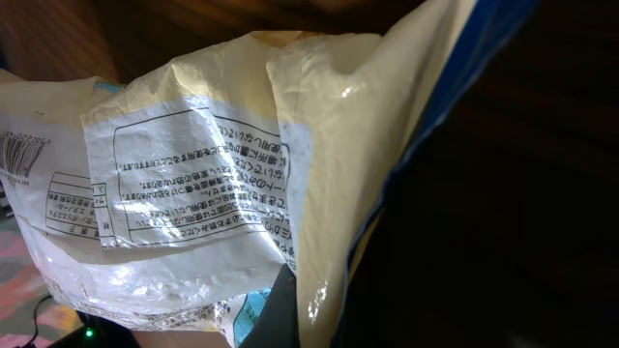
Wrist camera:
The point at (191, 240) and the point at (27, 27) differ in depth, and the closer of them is the point at (191, 240).
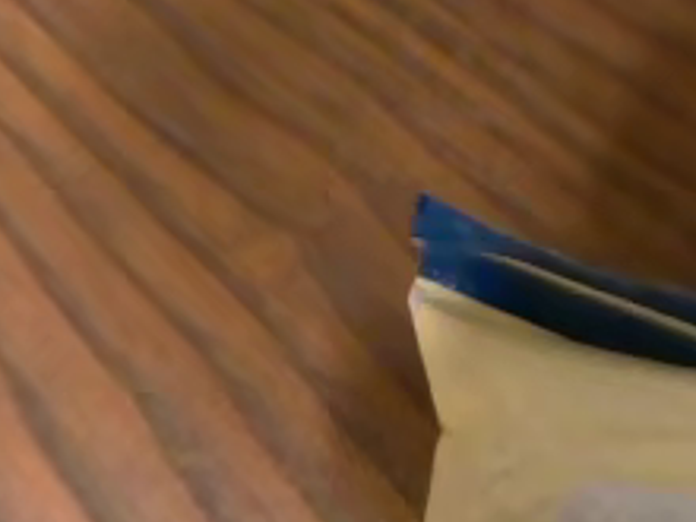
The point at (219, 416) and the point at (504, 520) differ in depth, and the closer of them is the point at (504, 520).
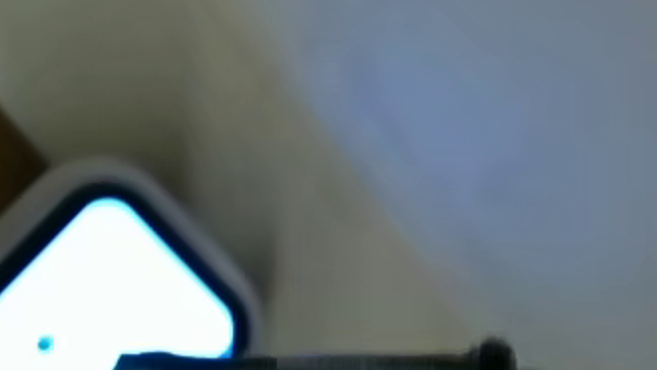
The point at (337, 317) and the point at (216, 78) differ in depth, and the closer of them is the point at (216, 78).
